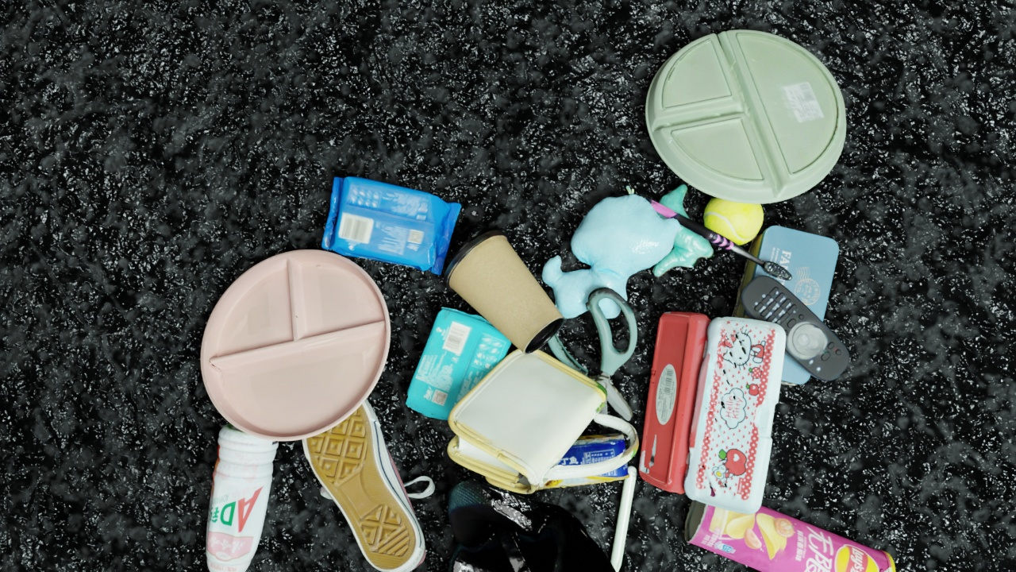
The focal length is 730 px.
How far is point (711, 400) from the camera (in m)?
0.762
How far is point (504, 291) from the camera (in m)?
0.778
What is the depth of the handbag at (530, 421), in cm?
77.9
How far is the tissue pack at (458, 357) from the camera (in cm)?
85.4
